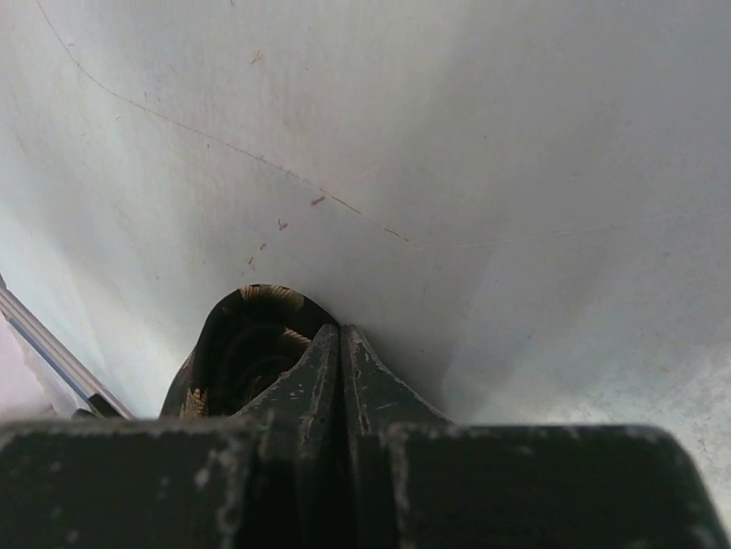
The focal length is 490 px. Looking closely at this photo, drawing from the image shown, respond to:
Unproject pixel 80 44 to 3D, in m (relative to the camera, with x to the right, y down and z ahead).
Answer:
(-0.097, -0.079, 0.161)

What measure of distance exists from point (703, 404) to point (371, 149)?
8.2cm

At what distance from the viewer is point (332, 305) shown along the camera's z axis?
0.149m

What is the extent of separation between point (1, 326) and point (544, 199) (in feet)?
2.199

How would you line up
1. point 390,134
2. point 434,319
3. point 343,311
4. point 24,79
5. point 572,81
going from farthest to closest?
point 24,79 > point 343,311 > point 434,319 > point 390,134 > point 572,81

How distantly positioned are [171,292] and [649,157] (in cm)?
19.4

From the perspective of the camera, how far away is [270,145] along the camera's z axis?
0.130m

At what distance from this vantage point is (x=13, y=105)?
22.5 centimetres

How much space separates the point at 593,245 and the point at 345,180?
0.187 ft

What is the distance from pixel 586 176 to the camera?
0.280 ft

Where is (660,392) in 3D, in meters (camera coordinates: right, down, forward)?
(0.057, 0.023, 0.098)

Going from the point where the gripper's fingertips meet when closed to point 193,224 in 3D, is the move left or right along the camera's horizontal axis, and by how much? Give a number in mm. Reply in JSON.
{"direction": "left", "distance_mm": 54}

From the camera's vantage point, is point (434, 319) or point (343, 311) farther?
point (343, 311)

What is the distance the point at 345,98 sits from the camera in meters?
0.107

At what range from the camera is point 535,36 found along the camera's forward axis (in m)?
0.079

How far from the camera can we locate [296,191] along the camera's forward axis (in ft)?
0.435

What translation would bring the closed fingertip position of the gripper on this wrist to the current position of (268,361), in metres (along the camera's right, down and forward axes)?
(-0.024, 0.011, 0.015)

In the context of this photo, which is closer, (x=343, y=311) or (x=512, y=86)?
(x=512, y=86)

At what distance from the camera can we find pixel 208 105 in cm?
13.7

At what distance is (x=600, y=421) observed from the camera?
0.360 feet

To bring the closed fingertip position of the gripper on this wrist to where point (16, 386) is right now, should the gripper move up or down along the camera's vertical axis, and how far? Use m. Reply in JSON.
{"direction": "down", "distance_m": 0.130}

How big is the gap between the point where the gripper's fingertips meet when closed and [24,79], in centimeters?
18.0

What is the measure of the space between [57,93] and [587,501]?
0.227 meters

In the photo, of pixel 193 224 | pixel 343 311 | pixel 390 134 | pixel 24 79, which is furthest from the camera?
pixel 24 79

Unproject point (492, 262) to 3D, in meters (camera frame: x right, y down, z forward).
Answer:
(0.027, -0.003, 0.106)

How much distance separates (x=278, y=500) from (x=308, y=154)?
0.311 feet
